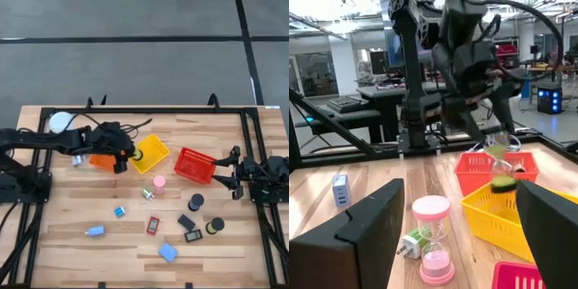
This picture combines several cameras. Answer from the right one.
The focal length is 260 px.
**distance from fingertips to the hourglass at pixel (501, 160)? Say it as you would aloud.**
thirty centimetres

